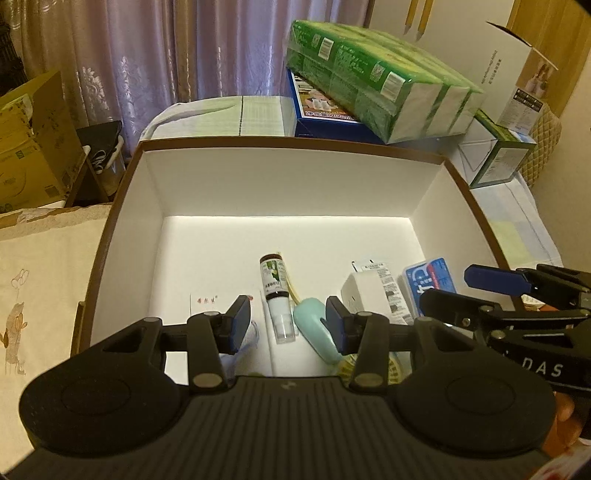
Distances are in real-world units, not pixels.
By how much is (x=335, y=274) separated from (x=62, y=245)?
72.6 cm

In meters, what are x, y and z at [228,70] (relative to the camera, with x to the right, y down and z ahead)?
(-0.294, -0.796, 1.144)

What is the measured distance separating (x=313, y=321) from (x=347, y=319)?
13.8cm

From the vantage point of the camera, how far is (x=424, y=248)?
33.8 cm

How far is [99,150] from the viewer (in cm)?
103.3

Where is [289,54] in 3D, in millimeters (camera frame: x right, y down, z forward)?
(1, -312, 402)

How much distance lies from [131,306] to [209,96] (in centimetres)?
130.5

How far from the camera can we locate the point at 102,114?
45.82 inches

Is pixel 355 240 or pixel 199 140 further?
pixel 355 240

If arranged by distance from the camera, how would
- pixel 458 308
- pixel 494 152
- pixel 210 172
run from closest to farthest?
pixel 458 308, pixel 210 172, pixel 494 152

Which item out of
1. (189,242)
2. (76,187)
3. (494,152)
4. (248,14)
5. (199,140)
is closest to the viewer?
(199,140)

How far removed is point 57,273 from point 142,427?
748 millimetres

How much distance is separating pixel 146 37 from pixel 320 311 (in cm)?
137.7

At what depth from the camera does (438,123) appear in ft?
1.11

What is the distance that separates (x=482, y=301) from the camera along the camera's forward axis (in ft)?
0.38

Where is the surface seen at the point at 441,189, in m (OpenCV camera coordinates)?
(0.186, -0.055, 0.296)

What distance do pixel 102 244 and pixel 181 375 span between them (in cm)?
14.0

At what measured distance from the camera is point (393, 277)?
303 mm

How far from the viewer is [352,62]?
29.9cm

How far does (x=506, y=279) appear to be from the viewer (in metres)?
0.16

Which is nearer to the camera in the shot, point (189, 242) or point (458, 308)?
point (458, 308)

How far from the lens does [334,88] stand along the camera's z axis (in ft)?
1.15

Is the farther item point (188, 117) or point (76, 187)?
point (76, 187)
